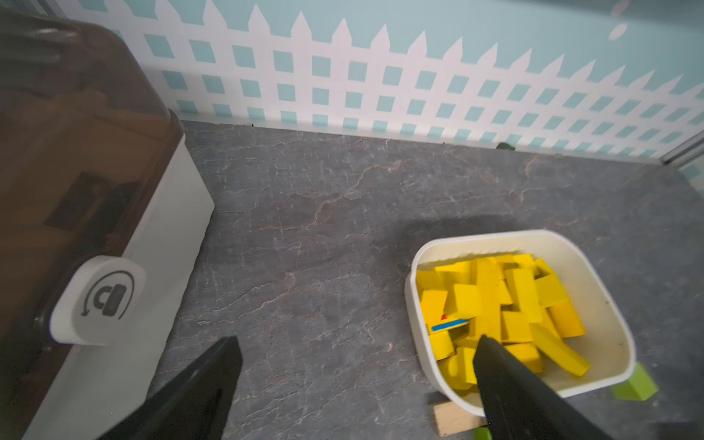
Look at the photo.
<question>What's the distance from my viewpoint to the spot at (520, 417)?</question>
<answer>The spot at (520, 417) sits about 2.8 inches away.</answer>
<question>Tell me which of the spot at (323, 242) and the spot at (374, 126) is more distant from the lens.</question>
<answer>The spot at (374, 126) is deeper.</answer>
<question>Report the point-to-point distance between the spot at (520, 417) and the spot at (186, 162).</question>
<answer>approx 12.1 inches</answer>
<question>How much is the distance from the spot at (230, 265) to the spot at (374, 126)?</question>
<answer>That's roughly 13.8 inches.</answer>
